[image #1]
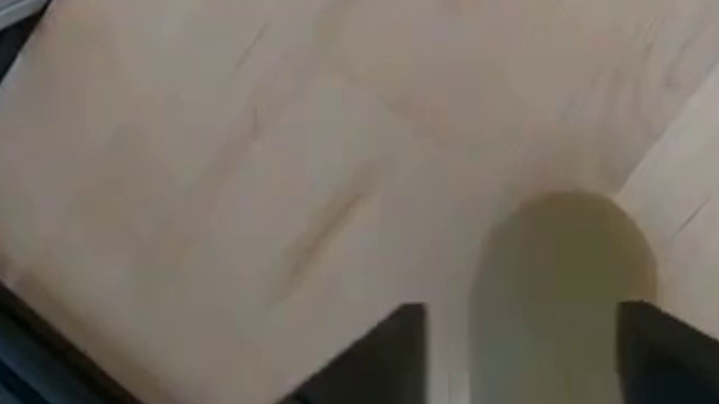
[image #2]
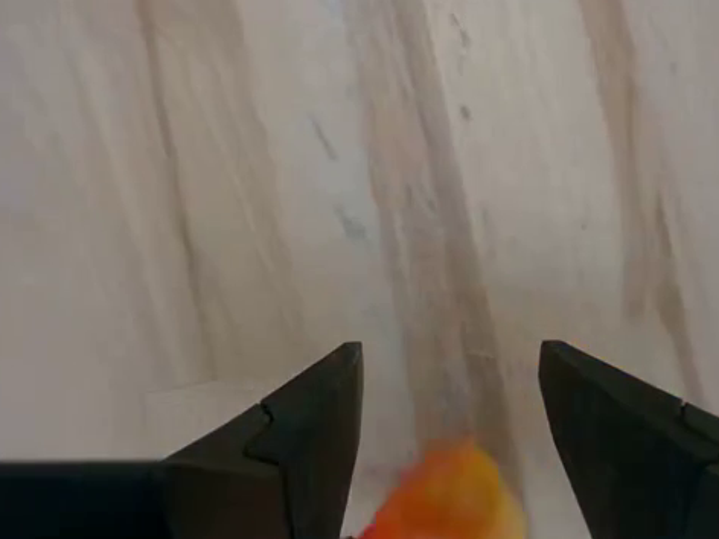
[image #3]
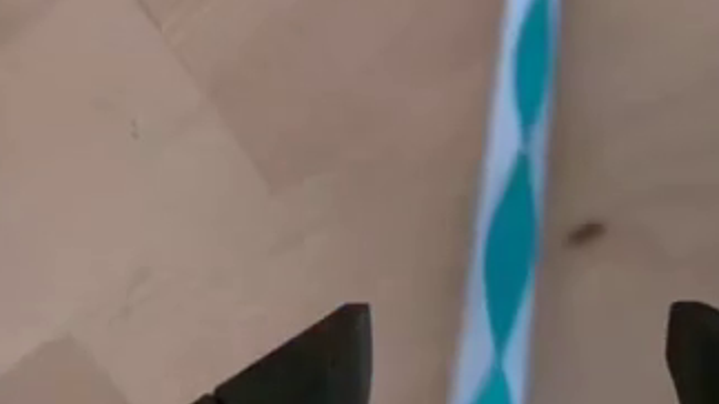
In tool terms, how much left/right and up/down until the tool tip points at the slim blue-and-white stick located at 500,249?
0.001 m to the left, 0.001 m up.

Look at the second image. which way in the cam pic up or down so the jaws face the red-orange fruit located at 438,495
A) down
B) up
A) down

